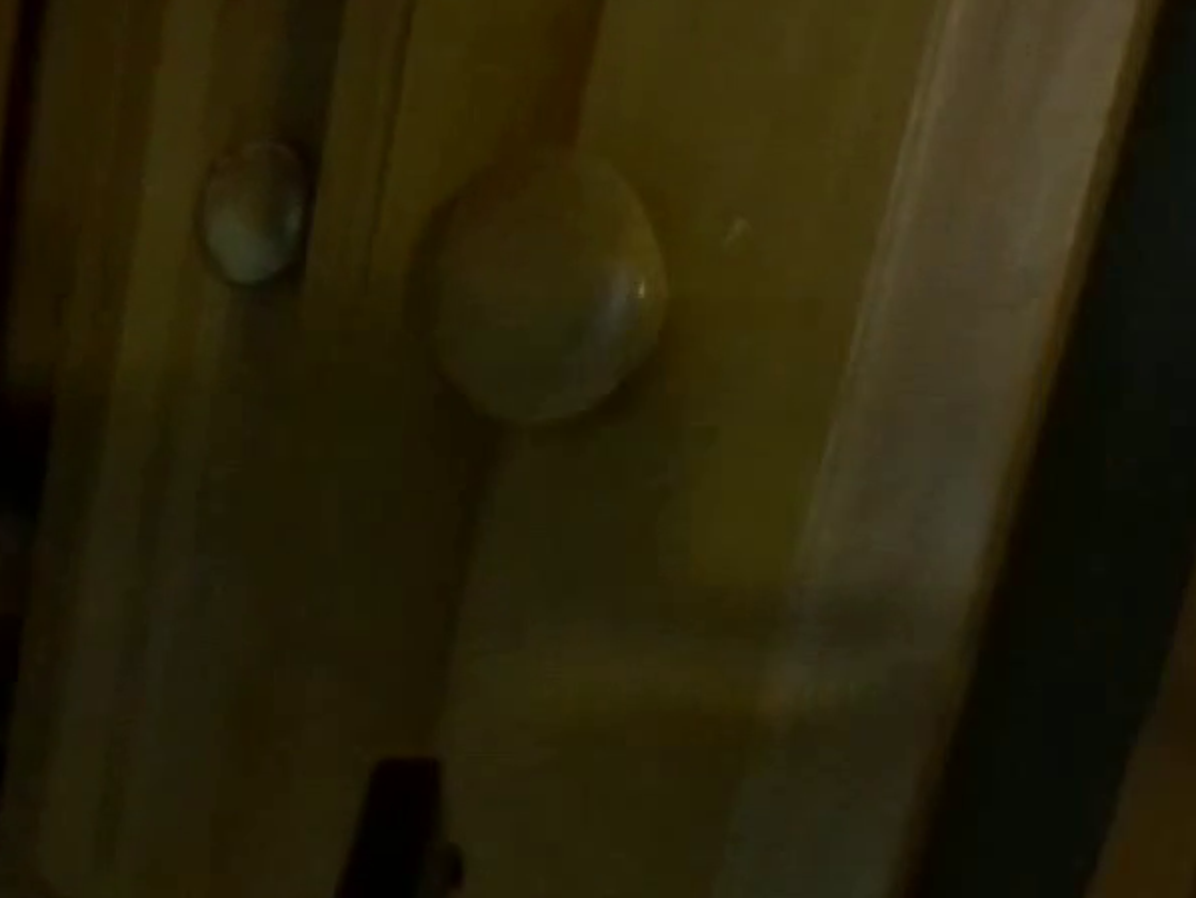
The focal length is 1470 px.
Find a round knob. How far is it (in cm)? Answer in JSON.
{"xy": [539, 299], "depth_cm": 24.4}
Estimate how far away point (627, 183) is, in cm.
24.6
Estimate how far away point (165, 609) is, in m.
0.52
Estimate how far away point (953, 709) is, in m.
0.24
